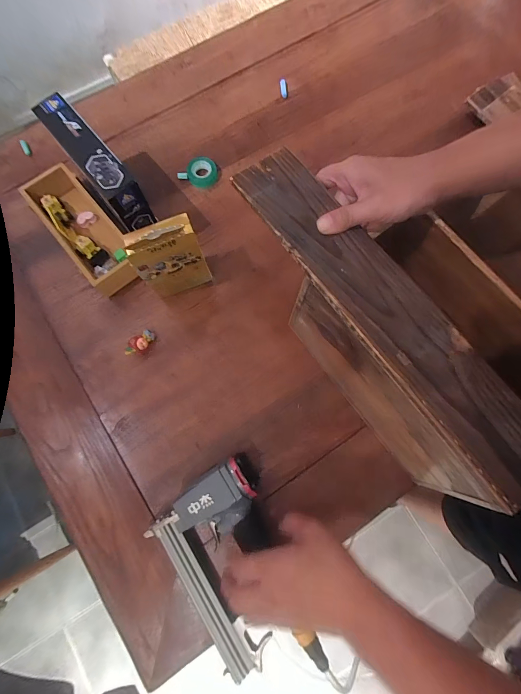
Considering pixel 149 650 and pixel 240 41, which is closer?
pixel 149 650

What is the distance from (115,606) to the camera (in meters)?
0.426

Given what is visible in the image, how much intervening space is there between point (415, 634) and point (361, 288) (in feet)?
1.000

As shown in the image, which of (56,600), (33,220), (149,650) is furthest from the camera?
(56,600)

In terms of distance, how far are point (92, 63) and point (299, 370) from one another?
126.4 cm

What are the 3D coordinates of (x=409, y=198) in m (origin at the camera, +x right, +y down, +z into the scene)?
(0.149, -0.150, 0.322)

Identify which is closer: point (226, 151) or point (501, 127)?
point (501, 127)

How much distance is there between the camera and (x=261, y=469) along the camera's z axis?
1.541ft

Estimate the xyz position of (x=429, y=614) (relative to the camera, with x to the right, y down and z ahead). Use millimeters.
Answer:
(556, 881, 1054)

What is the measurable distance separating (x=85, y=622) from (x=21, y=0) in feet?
6.124

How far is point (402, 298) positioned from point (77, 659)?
148.8cm

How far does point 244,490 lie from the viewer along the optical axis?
0.408 metres

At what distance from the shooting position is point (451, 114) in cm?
62.2

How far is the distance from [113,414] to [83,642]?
1.113m

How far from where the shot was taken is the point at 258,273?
54.0 centimetres

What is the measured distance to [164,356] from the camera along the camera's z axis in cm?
50.9

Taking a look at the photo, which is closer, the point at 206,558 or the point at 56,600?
the point at 206,558

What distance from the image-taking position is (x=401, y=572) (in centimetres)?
111.8

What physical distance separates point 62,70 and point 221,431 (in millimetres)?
1288

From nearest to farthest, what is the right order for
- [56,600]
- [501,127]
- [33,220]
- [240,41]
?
[501,127] → [33,220] → [240,41] → [56,600]

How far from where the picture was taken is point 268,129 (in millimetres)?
611

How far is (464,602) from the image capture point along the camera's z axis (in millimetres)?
1073

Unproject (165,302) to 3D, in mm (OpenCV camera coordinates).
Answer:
(-157, -73, 527)
